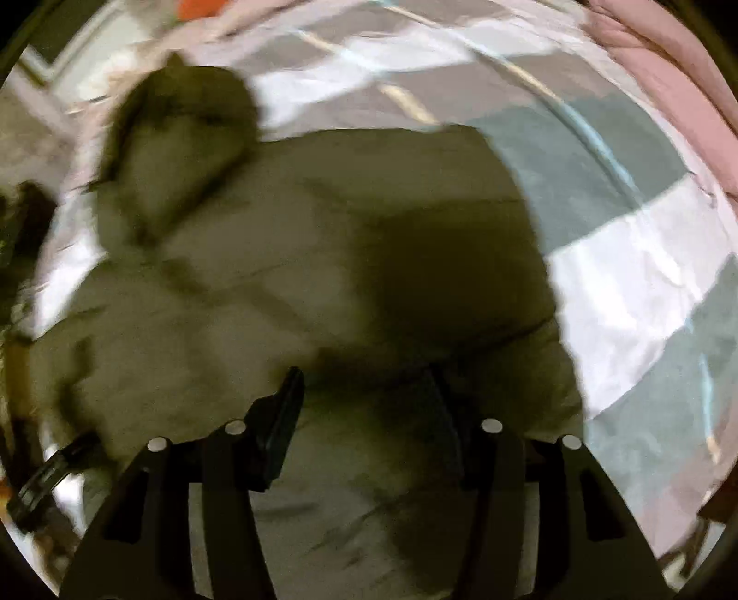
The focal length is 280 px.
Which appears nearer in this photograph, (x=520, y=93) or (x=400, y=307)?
(x=400, y=307)

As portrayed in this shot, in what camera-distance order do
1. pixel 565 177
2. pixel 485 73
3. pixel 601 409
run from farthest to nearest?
pixel 485 73 → pixel 565 177 → pixel 601 409

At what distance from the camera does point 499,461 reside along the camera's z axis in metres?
0.061

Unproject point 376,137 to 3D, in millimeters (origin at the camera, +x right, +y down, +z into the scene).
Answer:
(7, -118, 179)

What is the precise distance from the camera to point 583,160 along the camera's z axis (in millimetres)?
162

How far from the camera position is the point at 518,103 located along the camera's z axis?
0.185 meters

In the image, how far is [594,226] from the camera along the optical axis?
0.150m

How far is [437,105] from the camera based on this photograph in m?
0.200

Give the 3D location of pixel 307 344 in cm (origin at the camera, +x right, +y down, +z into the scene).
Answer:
(-3.0, 2.0, 14.3)

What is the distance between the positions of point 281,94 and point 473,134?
224 millimetres

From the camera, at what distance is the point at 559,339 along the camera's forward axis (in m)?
0.128

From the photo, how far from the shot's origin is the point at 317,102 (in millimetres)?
233

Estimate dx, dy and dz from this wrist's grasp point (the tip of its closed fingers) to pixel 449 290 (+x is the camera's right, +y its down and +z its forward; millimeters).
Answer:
(41, -44, 13)

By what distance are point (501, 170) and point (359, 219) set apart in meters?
0.107

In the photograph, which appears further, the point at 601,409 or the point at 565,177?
the point at 565,177

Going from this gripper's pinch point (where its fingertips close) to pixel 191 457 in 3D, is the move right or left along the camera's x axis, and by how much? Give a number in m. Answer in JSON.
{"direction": "left", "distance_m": 0.055}

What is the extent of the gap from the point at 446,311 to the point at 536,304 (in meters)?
0.052

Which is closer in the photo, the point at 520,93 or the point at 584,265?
the point at 584,265

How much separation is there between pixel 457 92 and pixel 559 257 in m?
0.177

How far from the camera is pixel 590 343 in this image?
0.134 meters

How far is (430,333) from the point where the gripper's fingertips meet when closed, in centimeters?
3.8

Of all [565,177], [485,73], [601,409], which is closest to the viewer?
[601,409]

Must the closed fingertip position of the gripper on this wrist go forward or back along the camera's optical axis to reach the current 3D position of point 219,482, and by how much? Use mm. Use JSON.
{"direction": "back", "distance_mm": 77}

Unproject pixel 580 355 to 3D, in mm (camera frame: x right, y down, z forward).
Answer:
(128, 31, 133)

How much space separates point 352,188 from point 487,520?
0.567 ft

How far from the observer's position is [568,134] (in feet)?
0.555

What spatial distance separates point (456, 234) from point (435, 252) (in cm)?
1.7
